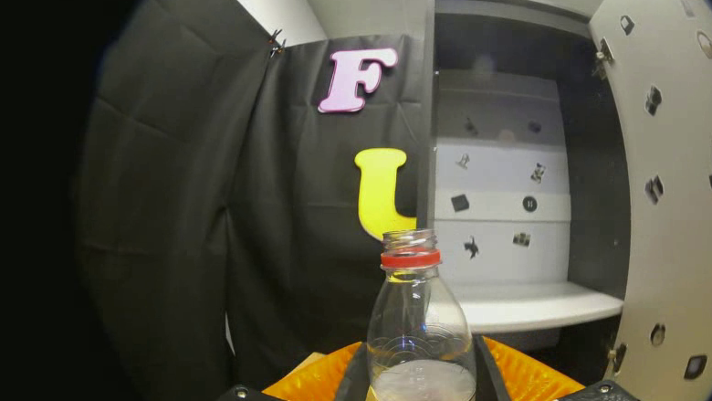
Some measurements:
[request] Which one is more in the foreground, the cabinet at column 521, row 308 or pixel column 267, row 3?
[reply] the cabinet at column 521, row 308
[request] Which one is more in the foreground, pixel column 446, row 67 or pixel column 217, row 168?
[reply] pixel column 446, row 67
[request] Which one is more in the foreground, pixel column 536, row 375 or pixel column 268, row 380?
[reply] pixel column 536, row 375
